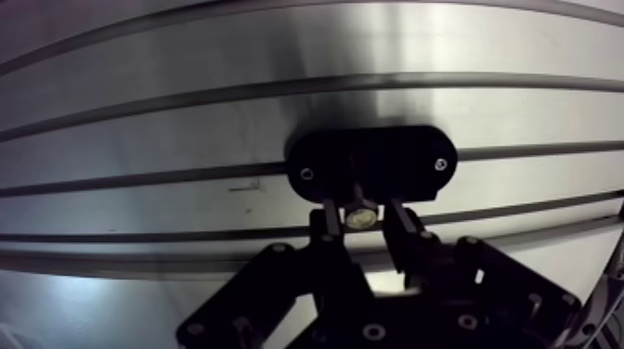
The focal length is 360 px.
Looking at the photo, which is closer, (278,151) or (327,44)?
(327,44)

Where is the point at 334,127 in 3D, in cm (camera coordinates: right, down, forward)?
(2.1, -2.9, 20.5)

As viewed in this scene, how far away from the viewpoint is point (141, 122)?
8.02 inches

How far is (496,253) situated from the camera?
0.394 feet

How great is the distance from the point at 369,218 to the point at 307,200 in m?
0.050

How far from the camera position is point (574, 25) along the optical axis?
0.535 feet

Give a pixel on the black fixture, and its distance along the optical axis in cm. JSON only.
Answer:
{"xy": [409, 160], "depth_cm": 20.0}

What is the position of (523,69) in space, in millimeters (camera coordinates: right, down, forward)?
(139, -67, 181)

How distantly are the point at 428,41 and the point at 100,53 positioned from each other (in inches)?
7.49

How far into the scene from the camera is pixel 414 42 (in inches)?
7.01

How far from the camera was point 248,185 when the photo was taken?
0.225m

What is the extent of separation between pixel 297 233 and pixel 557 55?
216mm

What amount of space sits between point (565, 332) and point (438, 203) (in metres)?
0.149

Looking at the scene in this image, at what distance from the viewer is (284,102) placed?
0.198 metres

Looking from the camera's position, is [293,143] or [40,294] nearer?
[293,143]

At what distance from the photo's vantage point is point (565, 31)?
0.544 feet

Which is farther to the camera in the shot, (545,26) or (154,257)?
(154,257)

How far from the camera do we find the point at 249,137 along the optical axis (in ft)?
0.684
